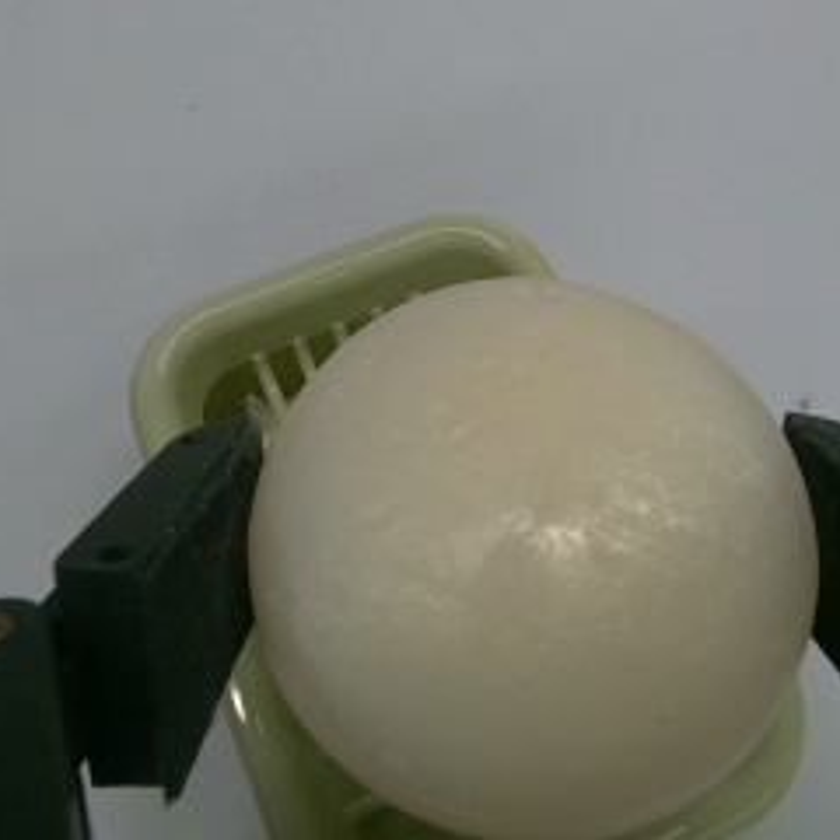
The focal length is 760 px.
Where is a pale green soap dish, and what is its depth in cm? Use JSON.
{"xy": [236, 351], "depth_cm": 15.1}
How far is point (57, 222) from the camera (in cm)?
19.2
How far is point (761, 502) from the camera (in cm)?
8.0
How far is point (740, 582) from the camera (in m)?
0.076
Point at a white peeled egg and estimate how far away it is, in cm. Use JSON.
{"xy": [537, 547], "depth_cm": 7.3}
